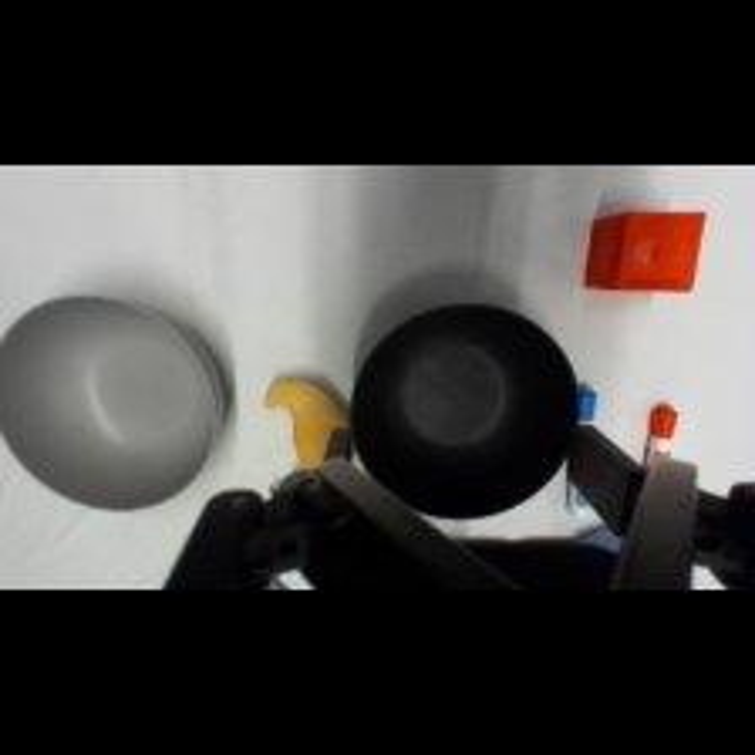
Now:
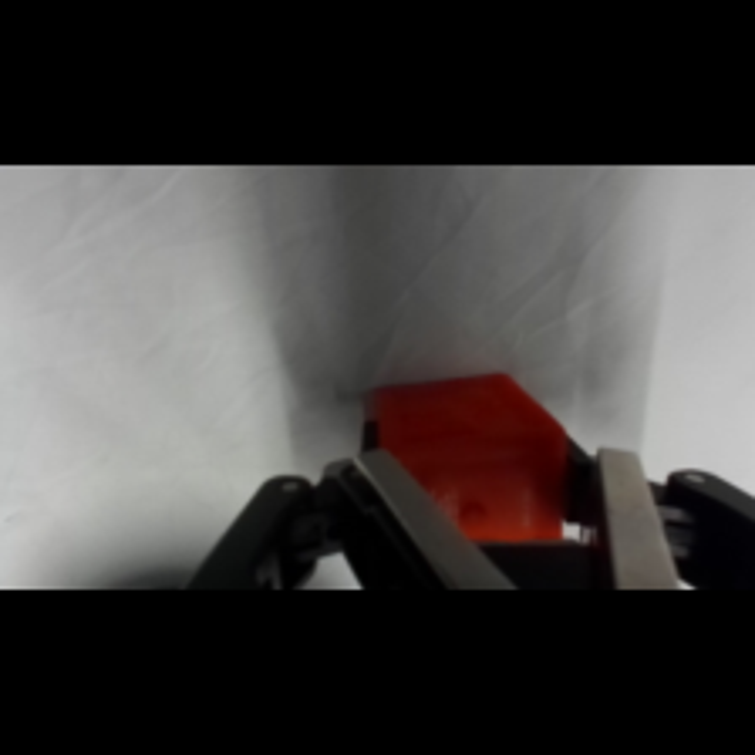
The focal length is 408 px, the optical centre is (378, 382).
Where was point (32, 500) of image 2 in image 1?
[404, 258]
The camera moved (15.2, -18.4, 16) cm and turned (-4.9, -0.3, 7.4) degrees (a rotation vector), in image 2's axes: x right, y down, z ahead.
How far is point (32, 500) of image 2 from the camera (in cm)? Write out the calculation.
Same point in image 1: (404, 258)
Lens distortion: small
Without the rotation = (404, 258) rotated by (4.9, 0.3, -7.4) degrees = (388, 216)
Shift in x = 388 - 32 = 356 px
Pixels from centre = 388 - 378 = 10 px
Depth = (focal length * move right - pixels from centre * move ahead) / shift = (408 * 15.2 - 10 * 16) / 356 = (6201.6 - 160) / 356 = 6041.6 / 356 = 17.0 cm
